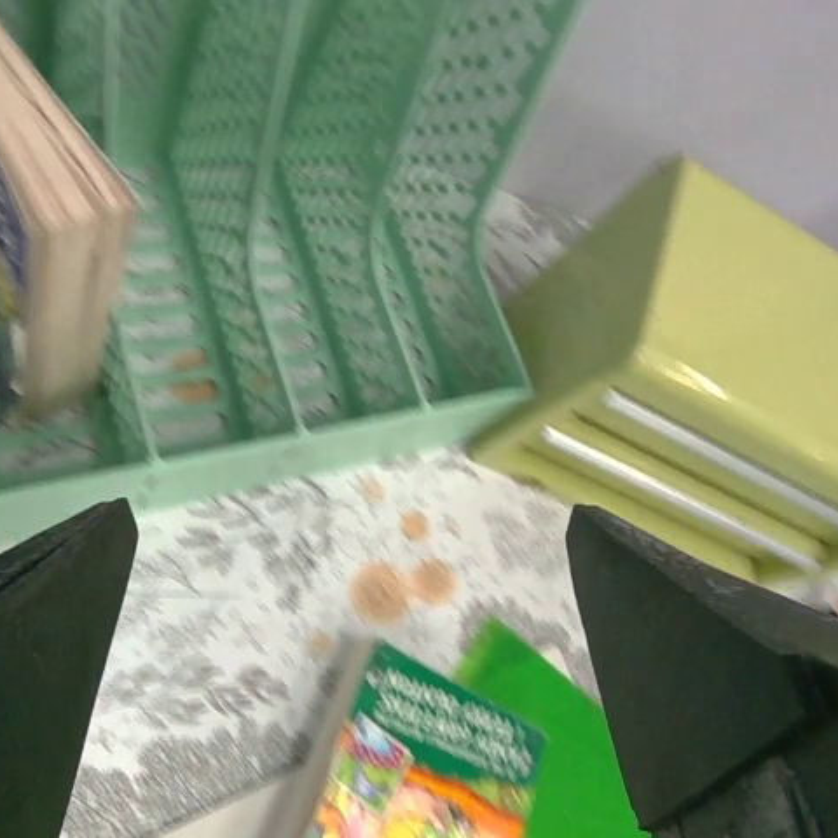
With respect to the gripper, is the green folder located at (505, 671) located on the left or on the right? right
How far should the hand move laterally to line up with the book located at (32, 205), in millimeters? 116 left
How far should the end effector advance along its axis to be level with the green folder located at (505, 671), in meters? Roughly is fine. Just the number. 0.11
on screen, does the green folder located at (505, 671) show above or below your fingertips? below
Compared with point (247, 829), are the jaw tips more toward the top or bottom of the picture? top
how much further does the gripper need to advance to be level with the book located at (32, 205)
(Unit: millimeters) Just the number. 154
